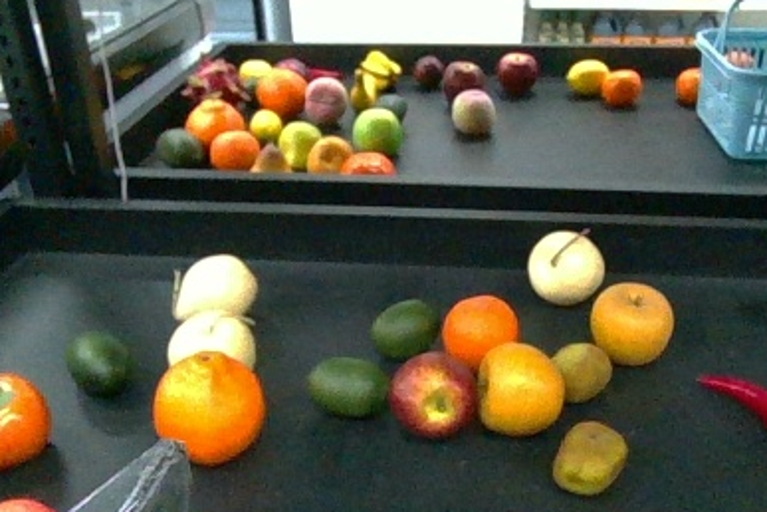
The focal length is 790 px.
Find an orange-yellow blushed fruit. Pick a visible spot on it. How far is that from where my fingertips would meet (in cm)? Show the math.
Where the fingertips would meet: pixel (502, 472), depth ≈ 10.0 cm
Orange-yellow blushed fruit: pixel (520, 387), depth ≈ 72.5 cm
Forward = object depth - fingertip depth = 72.5 - 10.0 = 62.5 cm
Right of the fingertips ≈ 6.5 cm
Down from the fingertips ≈ 6.3 cm
Distance = sqrt(forward^2 + right^2 + down^2) = sqrt(62.5^2 + 6.5^2 + 6.3^2) = 63.2 cm
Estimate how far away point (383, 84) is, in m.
2.011
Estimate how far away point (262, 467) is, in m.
0.721
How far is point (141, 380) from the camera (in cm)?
83.1
